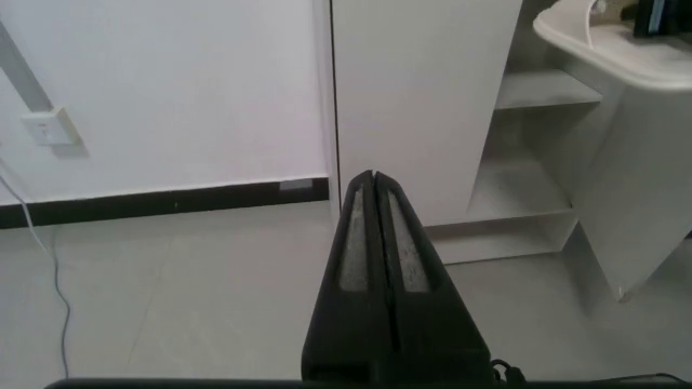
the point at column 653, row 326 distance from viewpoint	60.2 cm
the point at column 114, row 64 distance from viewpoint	59.2 cm
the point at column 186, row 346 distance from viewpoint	58.0 cm
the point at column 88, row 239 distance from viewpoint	74.0 cm
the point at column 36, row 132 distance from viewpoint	62.4 cm
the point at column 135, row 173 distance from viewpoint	71.9 cm
